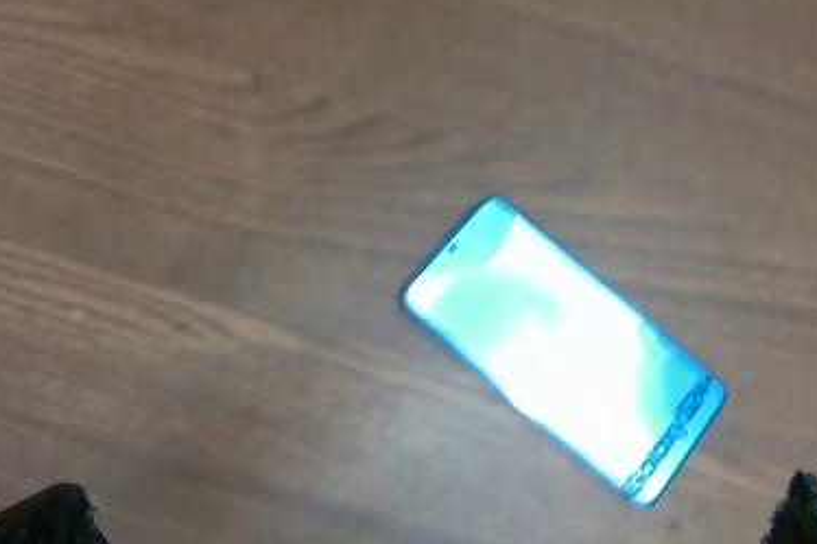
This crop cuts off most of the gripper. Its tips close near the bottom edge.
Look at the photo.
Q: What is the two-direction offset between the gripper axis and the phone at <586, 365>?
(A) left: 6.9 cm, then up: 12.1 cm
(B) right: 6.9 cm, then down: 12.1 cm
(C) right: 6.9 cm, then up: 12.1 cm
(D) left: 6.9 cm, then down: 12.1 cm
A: (B)
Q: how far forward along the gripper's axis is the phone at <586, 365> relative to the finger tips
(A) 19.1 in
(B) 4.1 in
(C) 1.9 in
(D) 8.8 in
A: (D)
